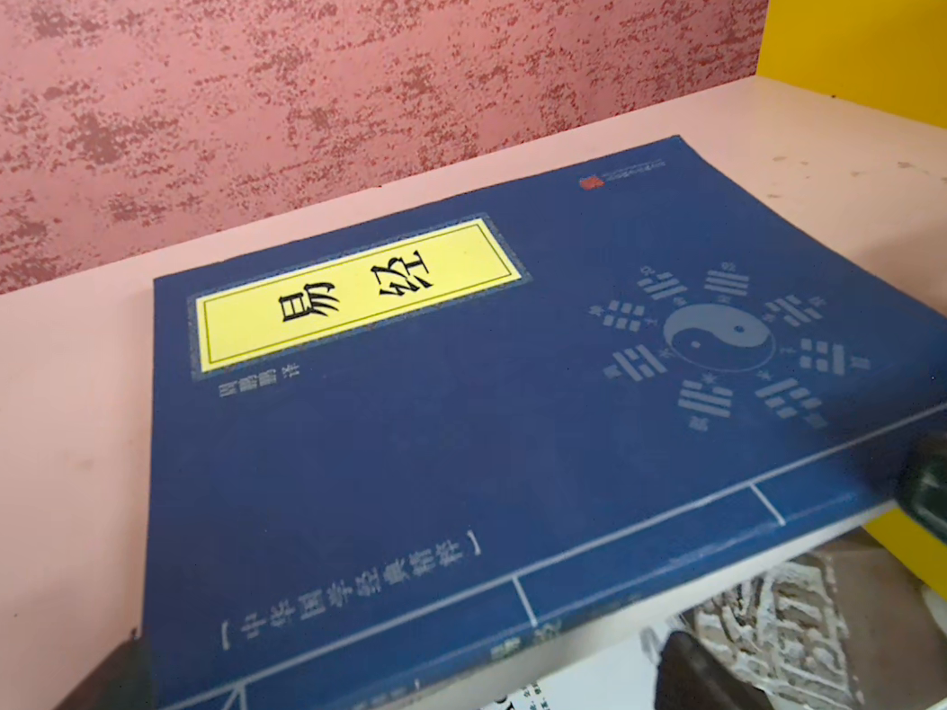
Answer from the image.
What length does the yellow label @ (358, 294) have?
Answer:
4 in
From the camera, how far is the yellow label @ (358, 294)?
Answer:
7 in
